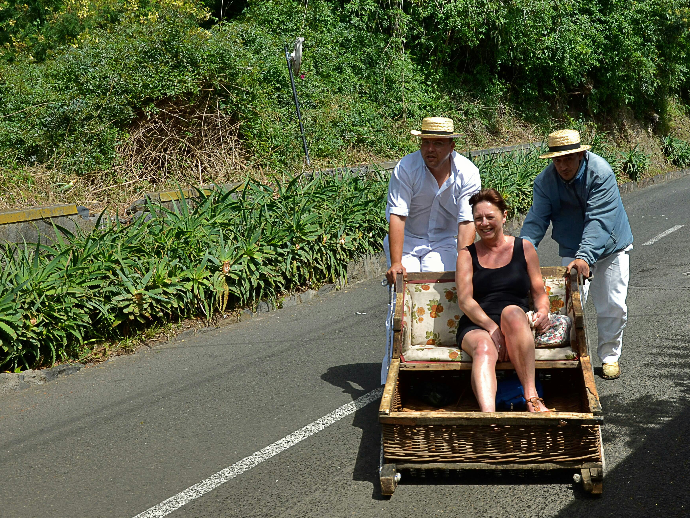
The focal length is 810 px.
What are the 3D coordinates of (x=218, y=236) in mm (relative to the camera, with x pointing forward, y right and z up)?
(9098, -1401, 254)

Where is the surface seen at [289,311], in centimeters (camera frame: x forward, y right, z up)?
(927, -63, -60)

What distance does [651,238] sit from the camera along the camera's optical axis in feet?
41.4

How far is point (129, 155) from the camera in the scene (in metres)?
12.3

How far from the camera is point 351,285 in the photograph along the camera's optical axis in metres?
10.6

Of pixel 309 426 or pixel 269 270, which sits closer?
pixel 309 426

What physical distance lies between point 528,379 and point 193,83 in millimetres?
9264

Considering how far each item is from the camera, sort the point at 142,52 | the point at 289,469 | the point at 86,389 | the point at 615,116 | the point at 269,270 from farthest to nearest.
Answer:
1. the point at 615,116
2. the point at 142,52
3. the point at 269,270
4. the point at 86,389
5. the point at 289,469

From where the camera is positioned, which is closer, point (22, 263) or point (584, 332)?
point (584, 332)

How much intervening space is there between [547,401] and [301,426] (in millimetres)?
1649

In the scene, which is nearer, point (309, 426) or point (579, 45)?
point (309, 426)

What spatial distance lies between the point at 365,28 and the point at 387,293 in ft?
35.3

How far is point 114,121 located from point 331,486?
897 cm

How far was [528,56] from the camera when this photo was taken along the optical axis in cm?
2159

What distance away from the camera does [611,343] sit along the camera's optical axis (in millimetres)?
5997

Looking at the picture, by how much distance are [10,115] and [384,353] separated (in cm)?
792

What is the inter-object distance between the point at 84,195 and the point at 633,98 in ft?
68.2

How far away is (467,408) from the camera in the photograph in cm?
509

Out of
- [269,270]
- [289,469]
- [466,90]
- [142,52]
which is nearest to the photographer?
[289,469]

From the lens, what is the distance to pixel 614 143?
26693 mm

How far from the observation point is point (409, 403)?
17.1 feet

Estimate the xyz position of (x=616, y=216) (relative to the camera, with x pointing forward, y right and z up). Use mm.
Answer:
(5730, 1955, 308)

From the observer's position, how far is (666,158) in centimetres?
2791
